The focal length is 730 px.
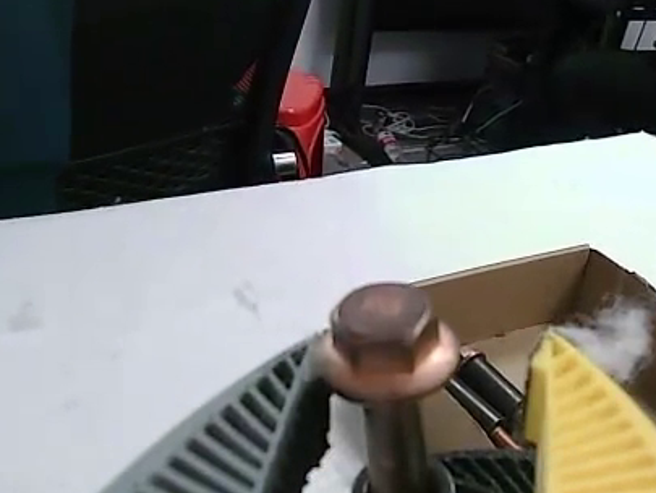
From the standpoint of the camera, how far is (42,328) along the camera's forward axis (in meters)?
0.38

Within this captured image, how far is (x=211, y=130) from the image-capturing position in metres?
0.74

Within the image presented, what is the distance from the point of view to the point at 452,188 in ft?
1.84

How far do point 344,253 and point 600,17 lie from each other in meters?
1.76

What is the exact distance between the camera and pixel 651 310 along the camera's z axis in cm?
38.0

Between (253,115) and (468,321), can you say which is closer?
(468,321)

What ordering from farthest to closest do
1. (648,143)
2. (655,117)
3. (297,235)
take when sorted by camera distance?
(655,117) > (648,143) > (297,235)

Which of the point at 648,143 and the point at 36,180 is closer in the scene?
the point at 36,180

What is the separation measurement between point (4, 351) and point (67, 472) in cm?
8.7

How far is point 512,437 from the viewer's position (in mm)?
325

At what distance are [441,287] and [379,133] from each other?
6.804 ft

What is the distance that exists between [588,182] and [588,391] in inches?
20.26

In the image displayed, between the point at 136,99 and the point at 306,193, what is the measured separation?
0.718 ft

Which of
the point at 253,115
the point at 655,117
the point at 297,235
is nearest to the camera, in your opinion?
the point at 297,235

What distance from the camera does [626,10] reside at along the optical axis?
6.211ft

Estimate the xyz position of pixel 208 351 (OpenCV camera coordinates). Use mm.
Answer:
(-60, 53, 378)

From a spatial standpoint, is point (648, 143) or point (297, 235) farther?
point (648, 143)

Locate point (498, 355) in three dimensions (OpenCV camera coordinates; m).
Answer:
(0.092, 0.059, 0.389)

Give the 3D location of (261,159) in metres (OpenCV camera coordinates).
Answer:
(-0.071, -0.093, 0.788)

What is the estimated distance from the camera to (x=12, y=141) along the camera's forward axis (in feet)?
1.55

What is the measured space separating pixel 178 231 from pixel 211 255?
0.110 ft

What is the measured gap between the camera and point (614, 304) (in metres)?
0.40

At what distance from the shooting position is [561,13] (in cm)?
206.8
